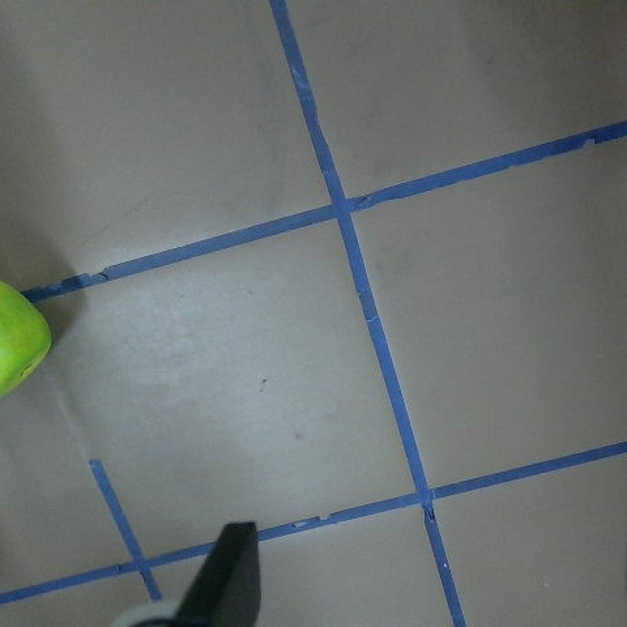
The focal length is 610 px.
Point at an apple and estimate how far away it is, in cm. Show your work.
Location: (13, 340)
Opposite edges: (12, 288), (12, 388)
Size in pixels = 388 - 288 = 100 px
Actual size: about 6.8 cm
Distance = focal length * actual size / size in pixels = 610 * 6.8 / 100 = 41.5 cm
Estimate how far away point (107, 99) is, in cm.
39.9
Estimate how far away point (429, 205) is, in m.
0.42
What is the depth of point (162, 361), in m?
0.46
